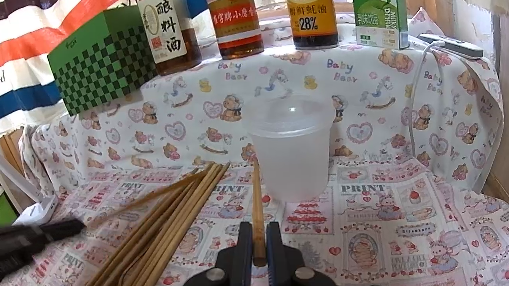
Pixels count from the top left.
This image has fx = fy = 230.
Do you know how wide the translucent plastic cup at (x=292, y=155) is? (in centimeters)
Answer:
7.6 cm.
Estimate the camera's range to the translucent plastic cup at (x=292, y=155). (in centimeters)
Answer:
21.7 cm.
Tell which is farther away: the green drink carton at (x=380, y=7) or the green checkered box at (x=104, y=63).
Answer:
The green checkered box.
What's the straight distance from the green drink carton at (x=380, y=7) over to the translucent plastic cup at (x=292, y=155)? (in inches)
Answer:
8.5 in.
